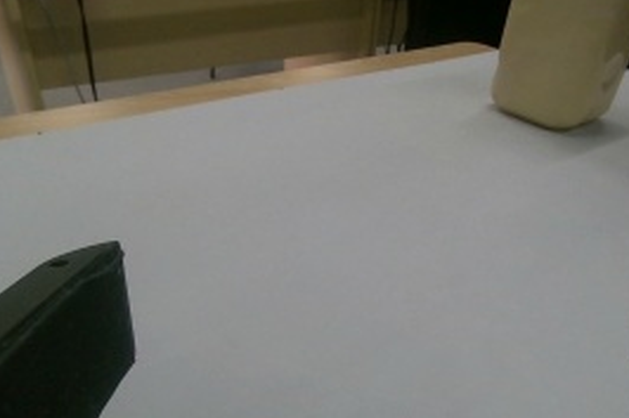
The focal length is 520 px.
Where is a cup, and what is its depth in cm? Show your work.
Pixel: (575, 10)
Edges: (506, 26), (627, 60)
Apparent span = √((627 - 506)² + (60 - 26)²) = 126 px
True span ≈ 9.6 cm
Distance from the camera = focal length × true span / apparent span = 520 × 9.6 / 126 = 39.6 cm
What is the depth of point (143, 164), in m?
0.325
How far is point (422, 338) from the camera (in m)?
0.218
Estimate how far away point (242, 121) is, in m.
0.394
